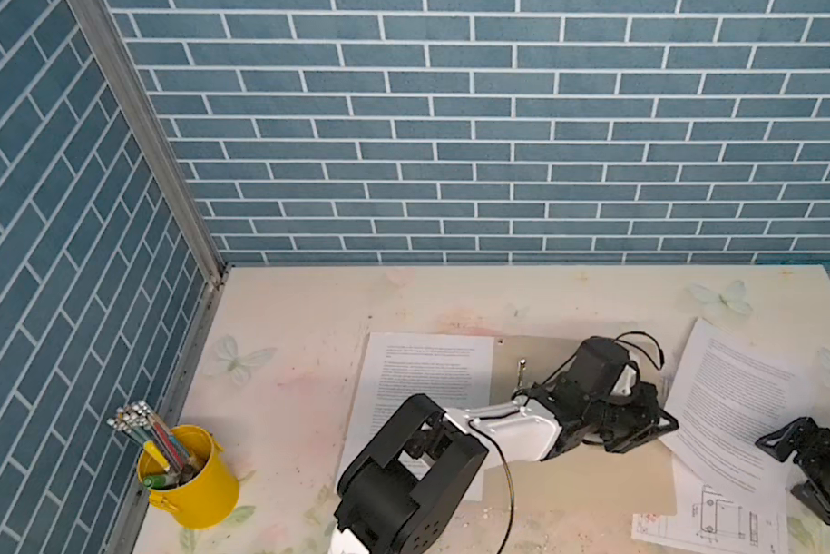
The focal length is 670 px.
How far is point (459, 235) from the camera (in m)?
1.23
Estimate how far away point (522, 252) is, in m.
1.27
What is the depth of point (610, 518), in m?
0.93
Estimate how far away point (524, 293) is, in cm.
120.6
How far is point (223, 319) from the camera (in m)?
1.17
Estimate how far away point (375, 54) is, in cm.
96.0
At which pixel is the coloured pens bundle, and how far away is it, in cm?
(140, 419), 82.8 cm
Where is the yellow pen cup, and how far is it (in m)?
(185, 471), 0.826 m
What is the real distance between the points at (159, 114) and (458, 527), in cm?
77.5
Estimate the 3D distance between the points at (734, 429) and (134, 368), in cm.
92.4
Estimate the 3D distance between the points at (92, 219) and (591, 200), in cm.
76.1
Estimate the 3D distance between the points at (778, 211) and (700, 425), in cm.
43.4
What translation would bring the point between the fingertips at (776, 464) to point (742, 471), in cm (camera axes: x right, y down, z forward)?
-2.6, 2.2, 5.7
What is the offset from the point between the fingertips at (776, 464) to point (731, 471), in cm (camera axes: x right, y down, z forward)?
-4.2, 2.2, 5.7
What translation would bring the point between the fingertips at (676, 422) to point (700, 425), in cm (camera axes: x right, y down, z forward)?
5.3, 1.3, 6.0
